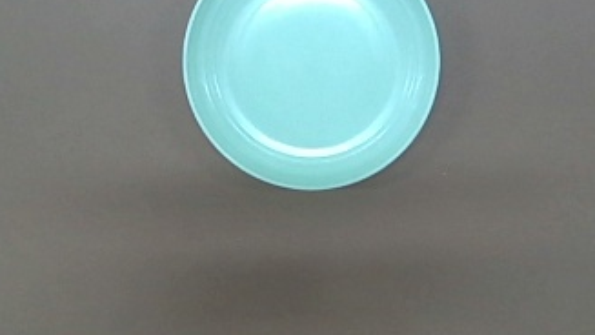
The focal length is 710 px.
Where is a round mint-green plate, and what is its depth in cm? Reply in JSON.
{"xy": [312, 39], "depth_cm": 56.0}
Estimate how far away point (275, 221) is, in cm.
58.7
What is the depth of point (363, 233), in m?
0.59
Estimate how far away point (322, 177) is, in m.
0.56
